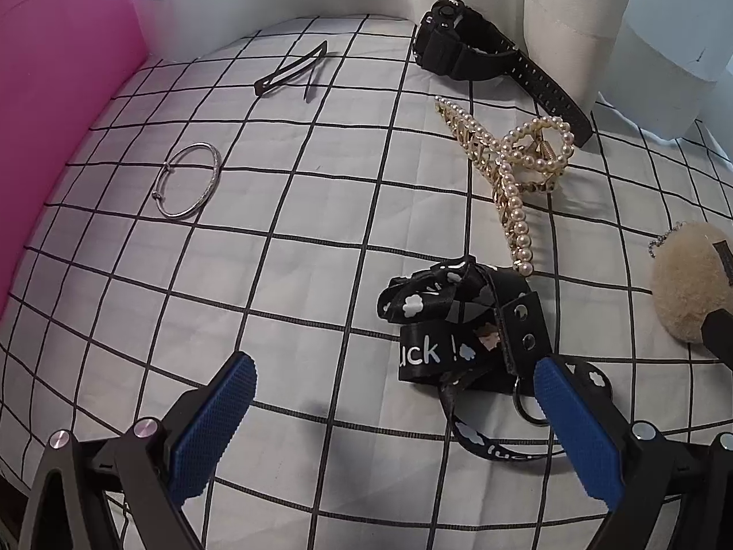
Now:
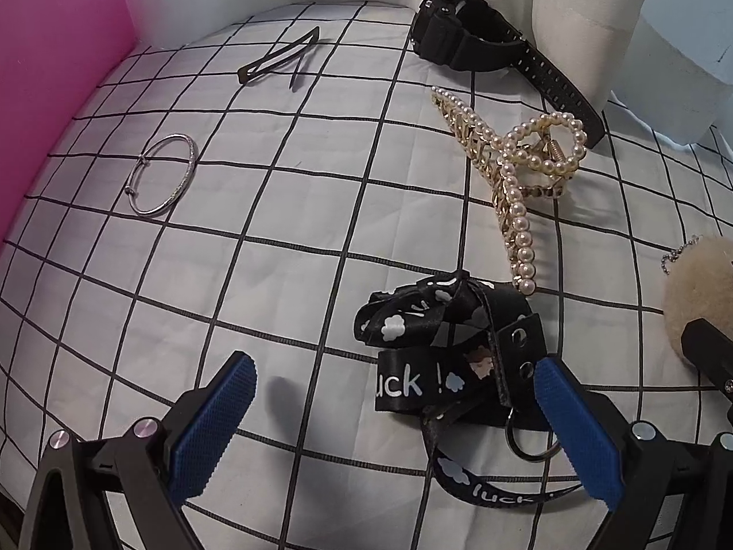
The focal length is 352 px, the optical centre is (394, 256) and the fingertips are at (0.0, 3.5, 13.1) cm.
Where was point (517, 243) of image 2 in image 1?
[515, 231]
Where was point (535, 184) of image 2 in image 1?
[530, 180]
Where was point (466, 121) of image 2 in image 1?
[467, 127]
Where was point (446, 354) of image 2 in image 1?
[458, 329]
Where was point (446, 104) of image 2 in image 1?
[448, 111]
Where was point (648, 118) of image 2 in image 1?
[634, 117]
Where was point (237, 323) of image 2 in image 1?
[269, 311]
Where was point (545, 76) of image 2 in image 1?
[536, 82]
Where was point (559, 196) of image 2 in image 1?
[552, 190]
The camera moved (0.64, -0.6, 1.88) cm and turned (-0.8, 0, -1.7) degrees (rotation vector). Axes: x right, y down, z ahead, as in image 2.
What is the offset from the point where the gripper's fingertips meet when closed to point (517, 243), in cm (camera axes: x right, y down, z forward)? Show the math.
Same point in image 1: (515, 231)
Lens distortion: small
Corrected for the turn = (515, 231) rotated by (0.8, 0, 1.7) degrees = (516, 230)
Parallax in y = 230 − 243 = -13 px
Pixels from centre = 230 − 256 = -26 px
Depth = (focal length × move down − pixels from centre × move ahead) / parallax = (352 × (-0.6) − (-26) × 1.88) / (-13) = (-211.2 − (-48.88)) / (-13) = -162.32 / (-13) = 12.5 cm
Right of the camera = (x − centre x) × depth / focal length = (517 − 394) × 12.5 / 352 = 4.4 cm
Down from the camera = (y − centre y) × depth / focal length = (243 − 256) × 12.5 / 352 = -0.5 cm
Offset = (right, down, depth) − fingertips = (4.4, -0.5, 12.5) − (0.0, 3.5, 13.1) = (4.4, -4.0, -0.6) cm
Between the fingers? no
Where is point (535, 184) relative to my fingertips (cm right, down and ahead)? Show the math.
Same point in image 1: (530, 180)
Lens distortion: small
Corrected for the turn = (530, 180) rotated by (0.8, 0, 1.7) degrees = (533, 179)
Parallax in y = 179 − 184 = -5 px, too small to triangulate
Estimated depth ≈ 14.6 cm
Right of the camera ≈ 6.3 cm
Down from the camera ≈ -3.2 cm
Offset = (right, down, depth) − fingertips = (6.3, -3.2, 14.6) − (0.0, 3.5, 13.1) = (6.3, -6.7, 1.5) cm
Between the fingers? no
